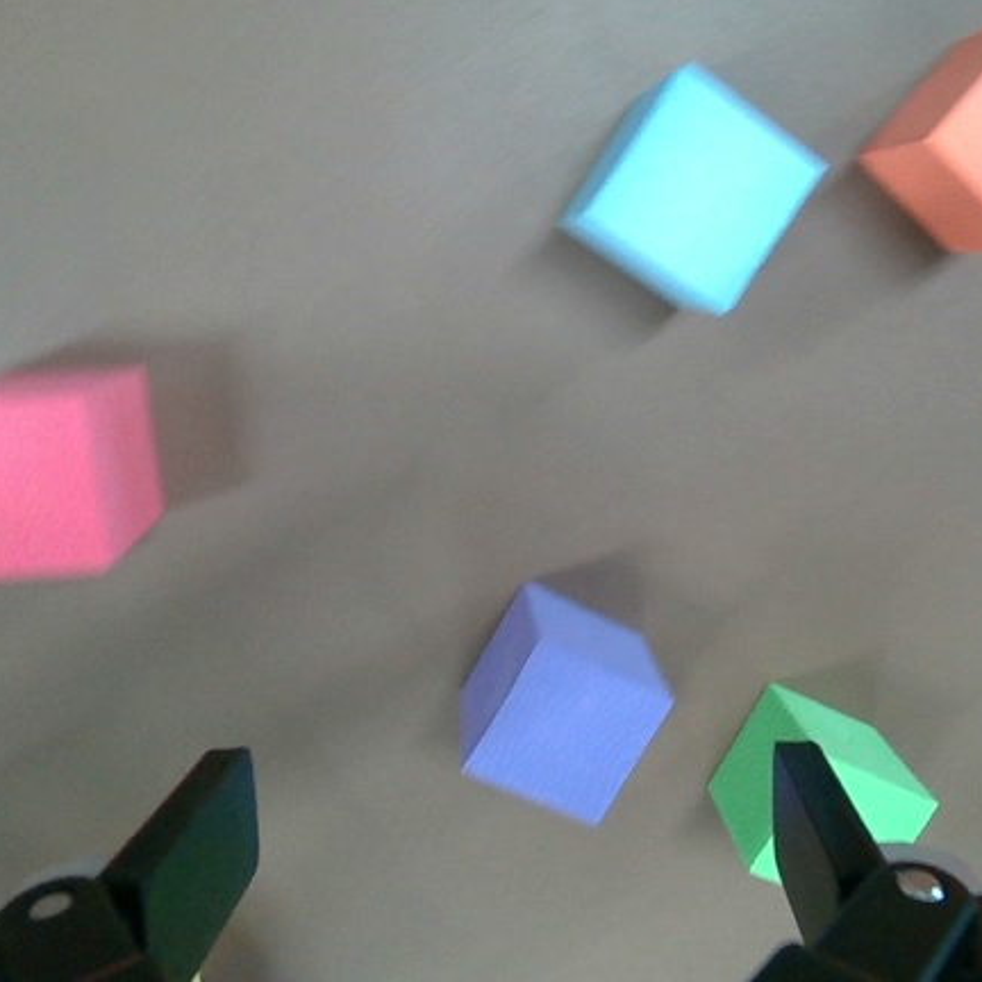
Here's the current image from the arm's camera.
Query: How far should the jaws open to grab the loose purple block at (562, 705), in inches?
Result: Something like 3.1 in.
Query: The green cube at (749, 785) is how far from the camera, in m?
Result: Depth: 0.388 m.
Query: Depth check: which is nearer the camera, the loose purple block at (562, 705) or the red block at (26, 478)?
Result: The red block.
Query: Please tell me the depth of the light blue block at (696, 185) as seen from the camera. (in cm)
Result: Looks like 29.4 cm.
